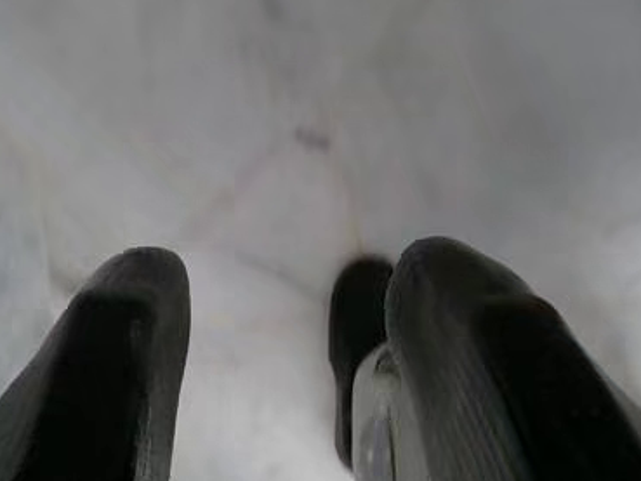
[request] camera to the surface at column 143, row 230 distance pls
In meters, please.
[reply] 0.65
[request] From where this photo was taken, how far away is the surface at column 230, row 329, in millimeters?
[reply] 657
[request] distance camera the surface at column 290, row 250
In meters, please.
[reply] 0.65
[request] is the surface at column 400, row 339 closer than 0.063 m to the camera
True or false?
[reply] False.
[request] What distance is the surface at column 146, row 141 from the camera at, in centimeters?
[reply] 64
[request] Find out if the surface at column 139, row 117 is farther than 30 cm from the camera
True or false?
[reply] True.
